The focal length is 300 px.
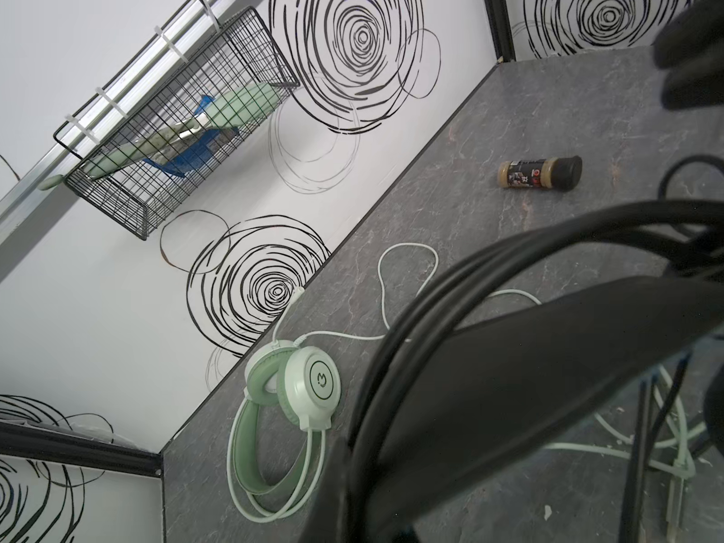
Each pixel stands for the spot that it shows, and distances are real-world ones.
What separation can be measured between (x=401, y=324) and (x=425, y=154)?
0.659 m

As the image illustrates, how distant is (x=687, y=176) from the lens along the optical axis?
1.202 feet

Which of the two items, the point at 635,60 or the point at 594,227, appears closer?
the point at 594,227

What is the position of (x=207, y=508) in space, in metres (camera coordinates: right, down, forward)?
(-0.251, 0.361, 0.486)

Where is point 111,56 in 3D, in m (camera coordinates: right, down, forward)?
(-0.340, -0.274, 0.412)

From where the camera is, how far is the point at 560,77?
0.580 meters

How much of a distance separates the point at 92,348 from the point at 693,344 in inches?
29.21

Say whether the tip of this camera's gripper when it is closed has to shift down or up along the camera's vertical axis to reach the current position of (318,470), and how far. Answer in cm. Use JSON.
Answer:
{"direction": "down", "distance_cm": 20.6}

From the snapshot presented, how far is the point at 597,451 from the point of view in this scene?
279mm

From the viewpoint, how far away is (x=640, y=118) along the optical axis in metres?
0.442

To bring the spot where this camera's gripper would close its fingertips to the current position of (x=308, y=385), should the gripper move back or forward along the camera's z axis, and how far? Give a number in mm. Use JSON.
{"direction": "forward", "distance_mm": 312}

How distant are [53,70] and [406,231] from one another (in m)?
0.547

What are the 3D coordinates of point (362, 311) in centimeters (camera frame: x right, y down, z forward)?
(0.1, 6.6, 53.3)

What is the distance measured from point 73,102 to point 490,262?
0.581 meters

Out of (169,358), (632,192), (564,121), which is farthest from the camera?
(169,358)

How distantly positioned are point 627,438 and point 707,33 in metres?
0.315

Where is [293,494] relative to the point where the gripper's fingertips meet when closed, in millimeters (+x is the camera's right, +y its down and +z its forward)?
(-87, 218, 295)

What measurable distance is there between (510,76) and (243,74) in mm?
555

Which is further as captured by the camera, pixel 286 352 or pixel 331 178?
pixel 331 178

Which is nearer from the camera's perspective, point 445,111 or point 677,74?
point 677,74

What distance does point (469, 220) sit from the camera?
0.513 metres

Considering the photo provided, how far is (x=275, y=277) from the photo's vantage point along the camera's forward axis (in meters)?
0.673

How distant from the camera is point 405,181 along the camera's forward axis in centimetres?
67.1

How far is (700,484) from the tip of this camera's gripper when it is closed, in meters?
0.323

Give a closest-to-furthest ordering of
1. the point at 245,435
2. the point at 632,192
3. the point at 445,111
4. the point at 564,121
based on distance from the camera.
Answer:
the point at 632,192 < the point at 245,435 < the point at 564,121 < the point at 445,111

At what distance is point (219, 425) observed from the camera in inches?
22.66

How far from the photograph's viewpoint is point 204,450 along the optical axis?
562mm
